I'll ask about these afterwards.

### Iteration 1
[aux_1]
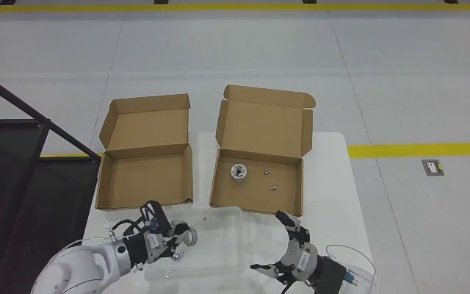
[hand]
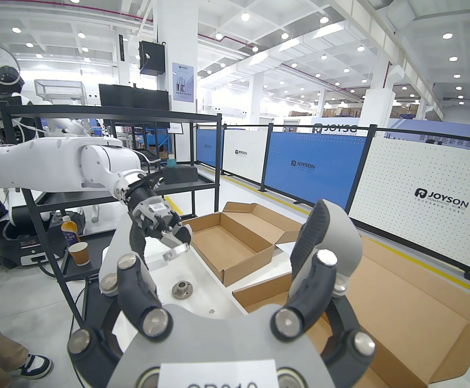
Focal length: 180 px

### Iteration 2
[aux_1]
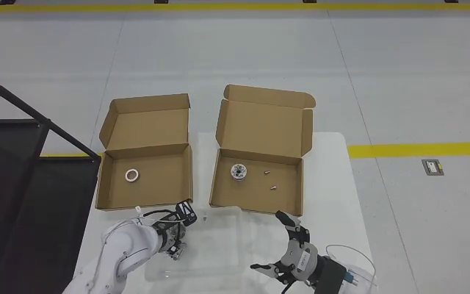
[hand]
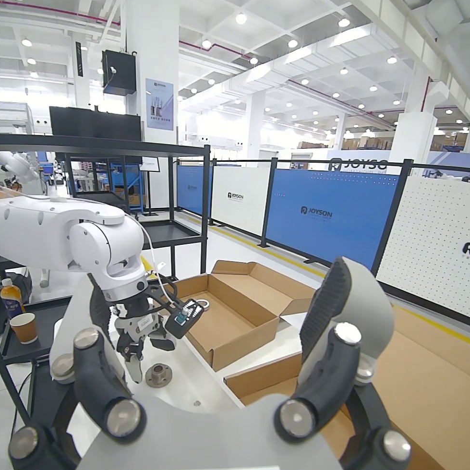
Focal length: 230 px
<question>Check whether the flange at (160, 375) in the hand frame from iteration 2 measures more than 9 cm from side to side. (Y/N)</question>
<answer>N.</answer>
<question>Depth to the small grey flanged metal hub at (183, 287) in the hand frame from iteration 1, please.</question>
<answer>It's about 44.0 cm away.</answer>
